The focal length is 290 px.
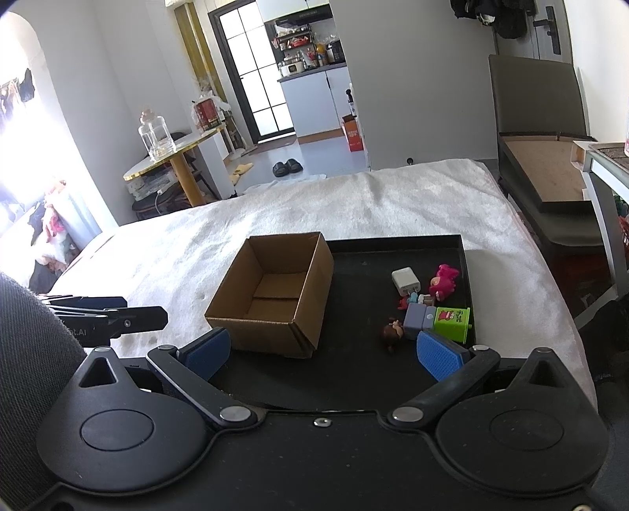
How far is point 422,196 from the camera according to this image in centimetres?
67.5

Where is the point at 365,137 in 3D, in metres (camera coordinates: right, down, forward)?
(0.251, -0.700, 1.617)

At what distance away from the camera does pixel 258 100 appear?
9.851 feet

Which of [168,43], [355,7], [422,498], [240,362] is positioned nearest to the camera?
[422,498]

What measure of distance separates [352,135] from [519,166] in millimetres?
1779

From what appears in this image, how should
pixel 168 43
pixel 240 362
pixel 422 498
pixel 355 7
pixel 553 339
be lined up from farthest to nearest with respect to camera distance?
1. pixel 168 43
2. pixel 355 7
3. pixel 240 362
4. pixel 553 339
5. pixel 422 498

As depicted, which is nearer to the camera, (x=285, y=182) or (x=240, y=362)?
(x=240, y=362)

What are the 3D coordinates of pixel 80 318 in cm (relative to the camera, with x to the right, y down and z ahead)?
(-14.0, 3.6, 12.4)

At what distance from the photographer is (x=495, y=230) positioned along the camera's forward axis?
0.51m

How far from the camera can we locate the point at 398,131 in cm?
155.5

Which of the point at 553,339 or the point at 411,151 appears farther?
the point at 411,151

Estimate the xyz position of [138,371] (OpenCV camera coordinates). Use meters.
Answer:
(-0.059, 0.037, 0.075)

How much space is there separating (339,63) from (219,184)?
1.58 meters

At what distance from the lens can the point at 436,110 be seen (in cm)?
143.5

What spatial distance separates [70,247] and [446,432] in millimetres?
2885

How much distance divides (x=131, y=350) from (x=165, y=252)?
15.07 inches

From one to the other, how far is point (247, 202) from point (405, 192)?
510mm

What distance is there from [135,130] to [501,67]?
6.979 feet

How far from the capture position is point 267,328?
1.190 feet

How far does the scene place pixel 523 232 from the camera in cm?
46.9

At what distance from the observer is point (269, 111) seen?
308.9 cm

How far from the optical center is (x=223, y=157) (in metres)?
3.05

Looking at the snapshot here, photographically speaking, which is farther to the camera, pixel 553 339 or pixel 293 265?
pixel 293 265
